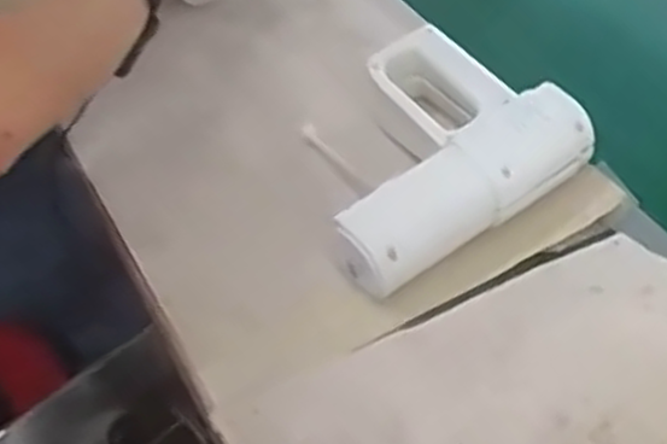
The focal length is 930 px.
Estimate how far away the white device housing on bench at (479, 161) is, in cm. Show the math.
Edge pixels: (341, 260), (582, 107)
Physical size ≈ 22.3 cm
Size in the image = √((582 − 341)² + (260 − 107)²) = 285 px
Distance from the camera = focal length × physical size / size in the image = 930 × 22.3 / 285 = 72.8 cm
